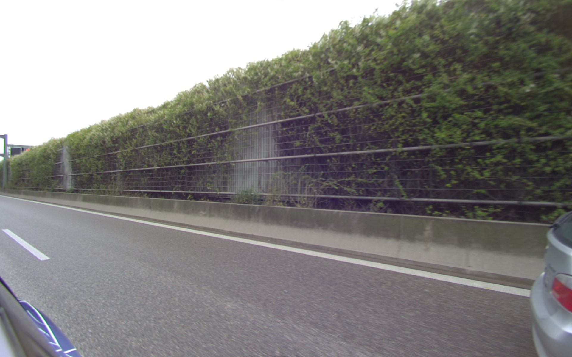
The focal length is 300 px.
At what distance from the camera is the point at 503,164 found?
4.87 m

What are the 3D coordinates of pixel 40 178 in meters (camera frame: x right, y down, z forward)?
(-22.45, 0.11, 27.70)

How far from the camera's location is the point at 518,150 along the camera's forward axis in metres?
4.88

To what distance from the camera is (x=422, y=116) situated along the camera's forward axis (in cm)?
587

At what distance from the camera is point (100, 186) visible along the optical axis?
16.4 m

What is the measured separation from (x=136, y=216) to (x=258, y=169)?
20.6ft

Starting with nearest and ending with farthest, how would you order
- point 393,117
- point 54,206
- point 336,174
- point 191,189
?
point 393,117 < point 336,174 < point 191,189 < point 54,206

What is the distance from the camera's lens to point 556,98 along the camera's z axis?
177 inches

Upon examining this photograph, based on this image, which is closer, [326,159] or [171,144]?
[326,159]

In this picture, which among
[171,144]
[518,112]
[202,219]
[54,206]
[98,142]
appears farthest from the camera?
[54,206]

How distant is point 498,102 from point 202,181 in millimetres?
9002

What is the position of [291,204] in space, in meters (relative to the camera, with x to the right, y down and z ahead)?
(0.28, 0.72, 8.20)

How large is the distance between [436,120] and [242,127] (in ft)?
18.3

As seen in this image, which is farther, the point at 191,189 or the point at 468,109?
the point at 191,189

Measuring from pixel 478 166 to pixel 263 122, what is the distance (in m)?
5.77

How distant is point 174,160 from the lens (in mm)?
12136

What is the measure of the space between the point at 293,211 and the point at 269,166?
2.32m

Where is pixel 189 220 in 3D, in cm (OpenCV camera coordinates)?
(-303, 136, 976)

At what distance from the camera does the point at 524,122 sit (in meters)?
4.71

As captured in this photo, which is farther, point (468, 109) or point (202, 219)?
point (202, 219)

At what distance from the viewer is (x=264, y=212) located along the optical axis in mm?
7663

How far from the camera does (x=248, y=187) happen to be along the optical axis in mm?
9422

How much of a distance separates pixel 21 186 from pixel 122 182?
2712cm
